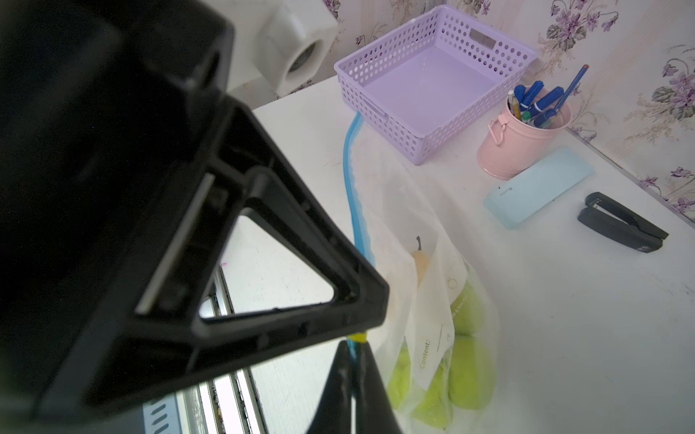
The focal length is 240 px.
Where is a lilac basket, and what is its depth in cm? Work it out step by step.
Pixel: (433, 74)
Endpoints: (367, 122), (488, 26)
Size in the image = sqrt((488 - 367)^2 + (122 - 26)^2) = 154 px
Real size: about 34.7 cm
Depth = focal length * real size / size in the image = 240 * 34.7 / 154 = 54.1 cm
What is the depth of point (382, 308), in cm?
8.9
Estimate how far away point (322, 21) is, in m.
0.10
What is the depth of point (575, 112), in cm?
51.9
